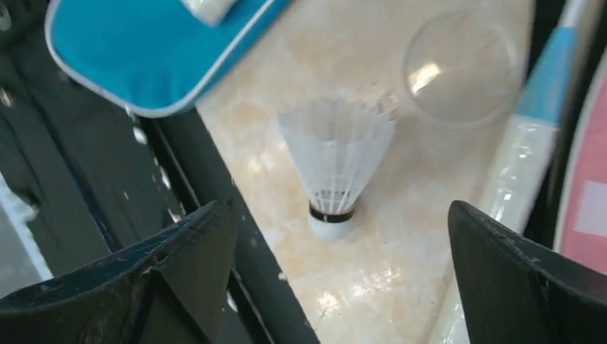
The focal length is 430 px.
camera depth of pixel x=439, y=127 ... 24 cm
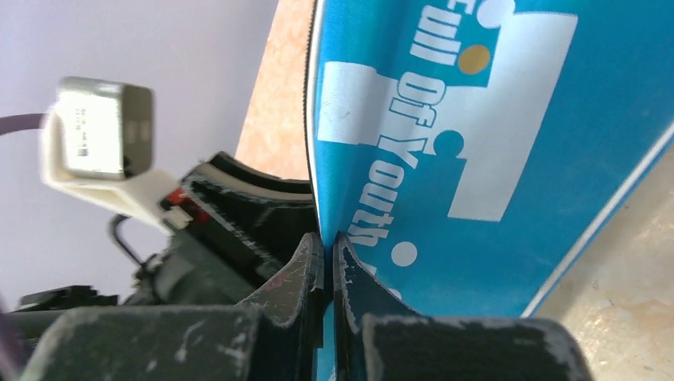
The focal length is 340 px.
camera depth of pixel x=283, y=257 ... 17 cm
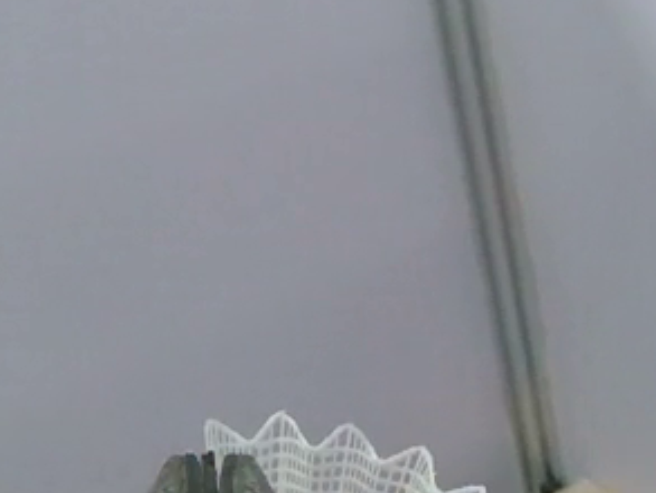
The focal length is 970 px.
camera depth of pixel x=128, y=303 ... 73 cm
